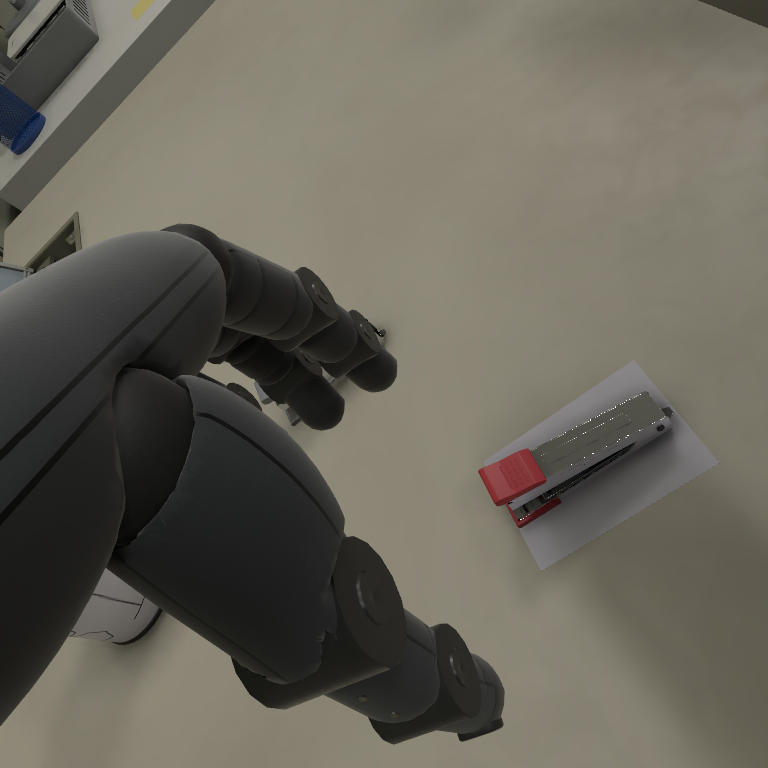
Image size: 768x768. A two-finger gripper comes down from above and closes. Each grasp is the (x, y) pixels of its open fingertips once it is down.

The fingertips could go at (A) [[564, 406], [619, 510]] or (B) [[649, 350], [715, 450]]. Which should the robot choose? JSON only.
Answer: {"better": "A", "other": "slips"}

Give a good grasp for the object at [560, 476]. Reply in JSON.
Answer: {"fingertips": [[559, 429], [602, 495]]}

